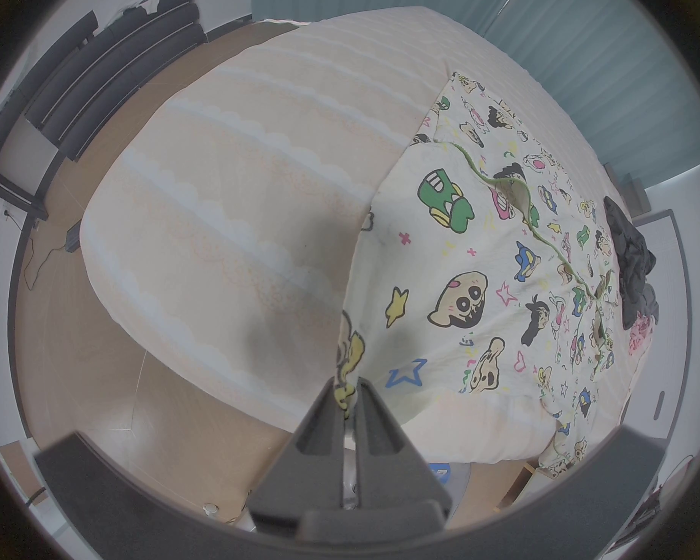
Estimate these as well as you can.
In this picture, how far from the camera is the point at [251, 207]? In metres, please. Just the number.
0.122
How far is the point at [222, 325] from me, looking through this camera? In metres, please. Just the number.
0.111
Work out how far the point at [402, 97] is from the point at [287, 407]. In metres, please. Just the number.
0.324
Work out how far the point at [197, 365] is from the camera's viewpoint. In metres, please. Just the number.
0.111
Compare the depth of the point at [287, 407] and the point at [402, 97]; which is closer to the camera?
point at [287, 407]
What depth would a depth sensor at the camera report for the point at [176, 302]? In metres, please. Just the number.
0.106
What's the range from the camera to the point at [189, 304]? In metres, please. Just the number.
0.108
